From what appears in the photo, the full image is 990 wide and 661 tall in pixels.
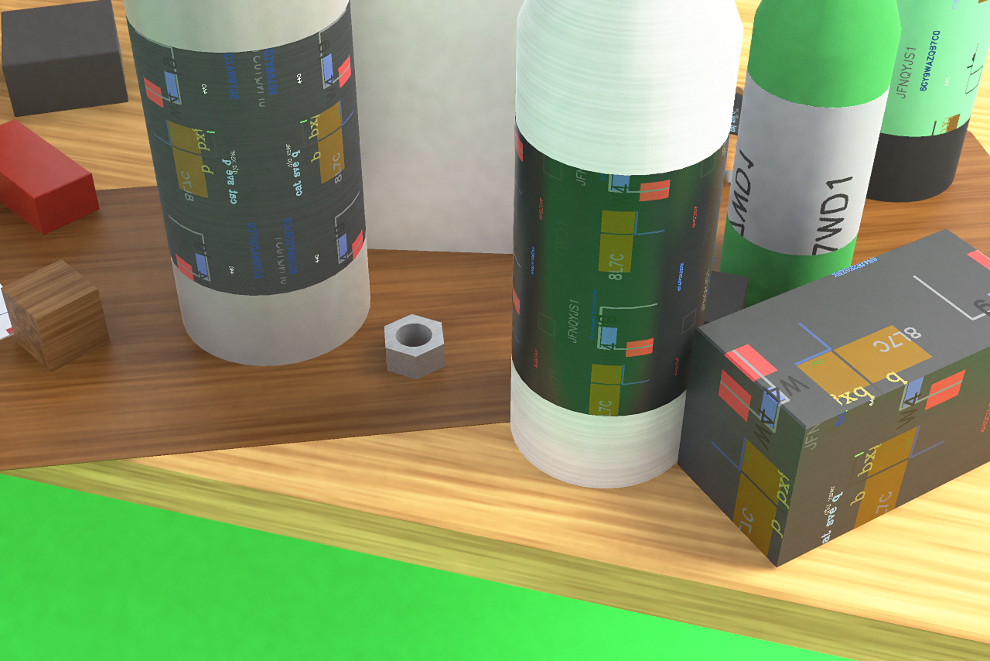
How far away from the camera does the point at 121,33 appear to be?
0.843 metres

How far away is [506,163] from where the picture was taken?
63.2cm

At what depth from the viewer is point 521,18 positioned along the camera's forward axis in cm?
45.0

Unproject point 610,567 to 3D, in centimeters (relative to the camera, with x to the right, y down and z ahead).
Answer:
(4.5, 9.1, 51.8)

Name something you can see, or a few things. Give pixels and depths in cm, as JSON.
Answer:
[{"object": "block", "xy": [56, 315], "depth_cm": 58.3}, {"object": "nut", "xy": [414, 346], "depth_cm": 61.1}]

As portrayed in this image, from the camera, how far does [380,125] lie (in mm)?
623

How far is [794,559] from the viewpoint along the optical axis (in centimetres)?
51.6

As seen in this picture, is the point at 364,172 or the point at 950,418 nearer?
the point at 950,418

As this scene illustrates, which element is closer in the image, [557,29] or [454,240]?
[557,29]

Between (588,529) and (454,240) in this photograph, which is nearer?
(588,529)

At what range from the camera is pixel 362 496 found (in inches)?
21.28

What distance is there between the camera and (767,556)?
51.4 centimetres

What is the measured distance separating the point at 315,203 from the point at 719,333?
0.575 feet

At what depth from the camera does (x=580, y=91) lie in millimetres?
433

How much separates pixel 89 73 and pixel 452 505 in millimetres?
375

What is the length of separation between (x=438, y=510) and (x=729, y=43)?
0.215 metres

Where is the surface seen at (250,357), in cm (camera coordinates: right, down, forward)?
(-10.9, 1.2, 59.8)

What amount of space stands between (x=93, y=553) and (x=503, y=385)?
85.2cm
